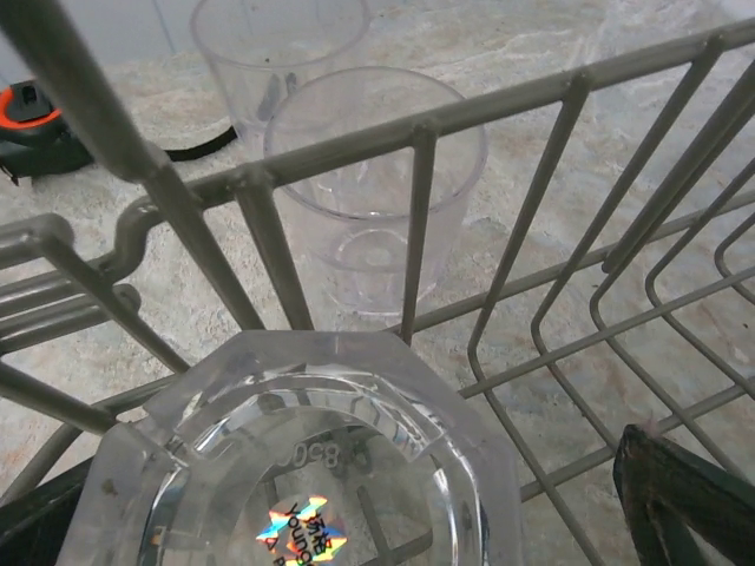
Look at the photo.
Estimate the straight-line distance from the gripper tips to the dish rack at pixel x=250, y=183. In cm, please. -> 6.1
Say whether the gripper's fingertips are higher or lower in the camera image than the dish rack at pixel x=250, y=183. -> lower
